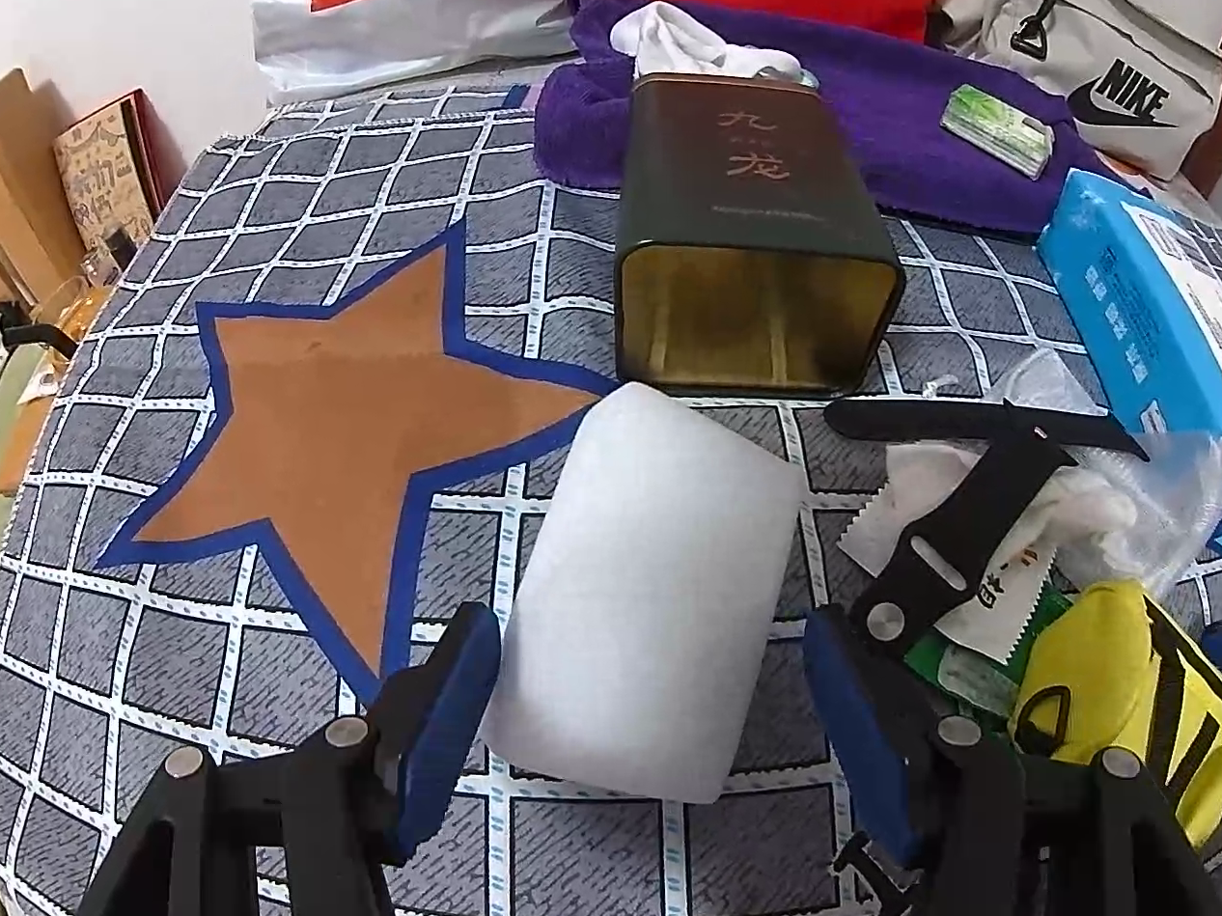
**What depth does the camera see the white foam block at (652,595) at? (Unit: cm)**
10.5 cm

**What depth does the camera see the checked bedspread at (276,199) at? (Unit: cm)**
24.6 cm

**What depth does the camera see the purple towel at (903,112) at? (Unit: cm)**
32.0 cm

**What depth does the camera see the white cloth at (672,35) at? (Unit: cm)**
26.7 cm

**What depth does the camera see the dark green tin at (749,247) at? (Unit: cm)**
14.2 cm

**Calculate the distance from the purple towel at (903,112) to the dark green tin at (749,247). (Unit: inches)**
11.5 in

